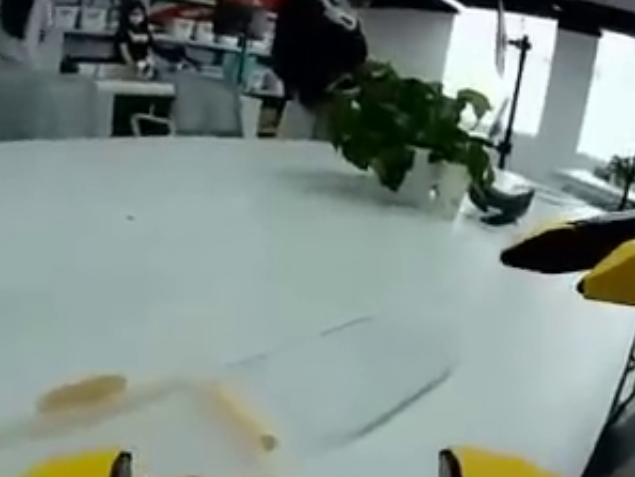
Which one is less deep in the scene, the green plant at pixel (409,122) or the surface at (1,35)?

the green plant at pixel (409,122)

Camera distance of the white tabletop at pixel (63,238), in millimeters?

about 490mm

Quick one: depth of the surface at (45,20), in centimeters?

about 196.1cm

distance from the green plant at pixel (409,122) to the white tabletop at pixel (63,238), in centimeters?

about 65.6cm

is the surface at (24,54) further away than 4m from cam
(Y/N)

N

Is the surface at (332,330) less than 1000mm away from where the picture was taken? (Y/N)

Y

